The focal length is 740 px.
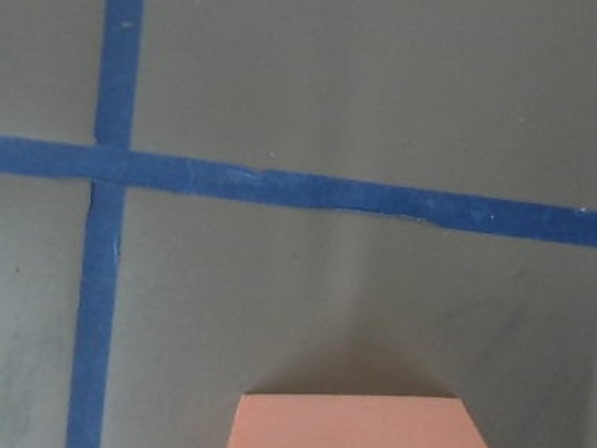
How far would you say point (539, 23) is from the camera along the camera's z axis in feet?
0.649

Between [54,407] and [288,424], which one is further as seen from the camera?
[54,407]

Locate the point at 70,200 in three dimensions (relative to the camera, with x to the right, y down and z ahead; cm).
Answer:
(-6.3, -0.6, 20.6)

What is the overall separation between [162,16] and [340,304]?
0.091 meters

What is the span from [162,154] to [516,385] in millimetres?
118

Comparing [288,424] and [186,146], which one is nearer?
[288,424]

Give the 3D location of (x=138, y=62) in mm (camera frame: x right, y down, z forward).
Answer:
(-43, -43, 202)

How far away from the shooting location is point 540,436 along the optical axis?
206mm

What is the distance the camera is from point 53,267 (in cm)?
20.7

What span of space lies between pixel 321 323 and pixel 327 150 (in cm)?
4.8

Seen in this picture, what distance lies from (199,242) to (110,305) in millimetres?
31

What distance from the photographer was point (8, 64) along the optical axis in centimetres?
20.4

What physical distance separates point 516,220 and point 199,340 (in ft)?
0.310

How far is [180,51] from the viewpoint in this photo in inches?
7.94

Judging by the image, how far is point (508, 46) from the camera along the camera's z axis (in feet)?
0.652

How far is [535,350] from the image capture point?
0.669 feet

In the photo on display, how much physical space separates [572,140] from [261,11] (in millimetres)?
90

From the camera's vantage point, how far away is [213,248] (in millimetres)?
205

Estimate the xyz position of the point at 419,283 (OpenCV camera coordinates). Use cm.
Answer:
(3.4, 1.7, 20.4)

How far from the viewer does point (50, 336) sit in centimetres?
20.9
